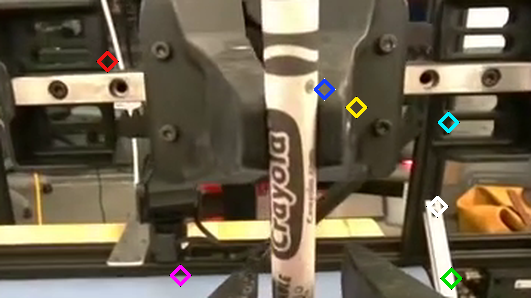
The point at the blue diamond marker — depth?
Somewhere near 0.095 m.
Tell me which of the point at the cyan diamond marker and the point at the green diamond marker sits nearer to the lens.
Should be the point at the cyan diamond marker.
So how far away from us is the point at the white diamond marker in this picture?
Close to 0.676 m.
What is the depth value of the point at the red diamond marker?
Its depth is about 0.166 m.
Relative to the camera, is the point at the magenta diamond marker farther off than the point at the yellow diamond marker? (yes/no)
Yes.
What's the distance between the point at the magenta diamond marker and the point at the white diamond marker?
I get 0.376 m.
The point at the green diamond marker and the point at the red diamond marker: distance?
0.587 m
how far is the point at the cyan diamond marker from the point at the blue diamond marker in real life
About 0.097 m, straight-line.
